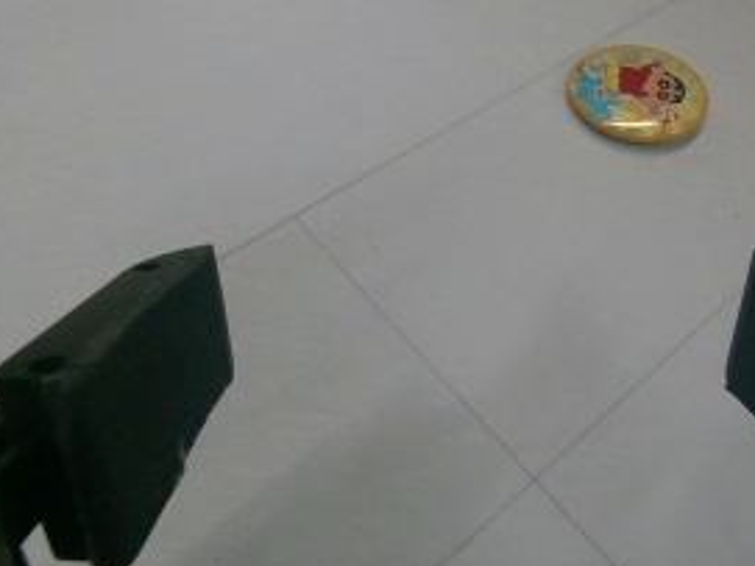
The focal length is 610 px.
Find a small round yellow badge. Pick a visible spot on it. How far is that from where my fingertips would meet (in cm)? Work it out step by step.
Where the fingertips would meet: at (467, 308), depth ≈ 10.8 cm
Small round yellow badge: at (633, 90), depth ≈ 18.6 cm
Ahead = object depth − fingertip depth = 18.6 − 10.8 = 7.8 cm
Right of the fingertips ≈ 5.5 cm
Down from the fingertips ≈ -7.1 cm
Distance = √(ahead² + right² + down²) = √(7.8² + 5.5² + (-7.1)²) = 11.9 cm
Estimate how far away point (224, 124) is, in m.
0.18
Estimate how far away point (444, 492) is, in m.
0.13
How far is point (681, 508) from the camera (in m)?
0.13
